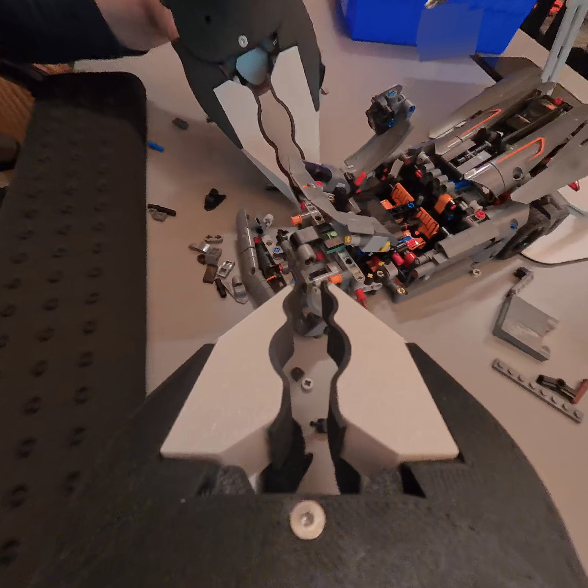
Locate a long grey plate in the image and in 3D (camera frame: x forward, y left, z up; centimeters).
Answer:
(535, 389), at (19.6, -17.2, -6.9)

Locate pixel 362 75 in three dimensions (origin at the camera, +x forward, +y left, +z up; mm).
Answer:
(443, -100, 309)

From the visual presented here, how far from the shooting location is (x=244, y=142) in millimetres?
245

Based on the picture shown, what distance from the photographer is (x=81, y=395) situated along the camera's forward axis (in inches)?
6.65

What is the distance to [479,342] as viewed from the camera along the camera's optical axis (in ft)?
0.72

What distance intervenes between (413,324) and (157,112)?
35.8cm

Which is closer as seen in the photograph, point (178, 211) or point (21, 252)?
point (21, 252)

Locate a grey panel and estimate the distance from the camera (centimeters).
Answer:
[524,328], 21.8 centimeters

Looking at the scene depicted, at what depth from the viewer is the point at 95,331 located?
191 mm

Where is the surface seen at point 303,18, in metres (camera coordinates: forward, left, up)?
(0.210, -0.007, 0.181)

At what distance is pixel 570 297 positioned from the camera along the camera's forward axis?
0.25m

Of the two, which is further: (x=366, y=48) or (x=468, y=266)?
(x=366, y=48)

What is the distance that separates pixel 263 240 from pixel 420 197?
0.434 ft

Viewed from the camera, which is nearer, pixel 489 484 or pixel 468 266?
pixel 489 484

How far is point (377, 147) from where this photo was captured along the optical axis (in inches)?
9.84

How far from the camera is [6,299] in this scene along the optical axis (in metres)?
0.20

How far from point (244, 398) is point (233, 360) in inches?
0.61

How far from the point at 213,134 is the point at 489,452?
1.227 ft

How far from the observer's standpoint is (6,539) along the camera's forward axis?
0.13 metres

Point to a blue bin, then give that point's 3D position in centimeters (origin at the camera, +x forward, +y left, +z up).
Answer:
(398, 7), at (46.5, -15.7, 42.4)
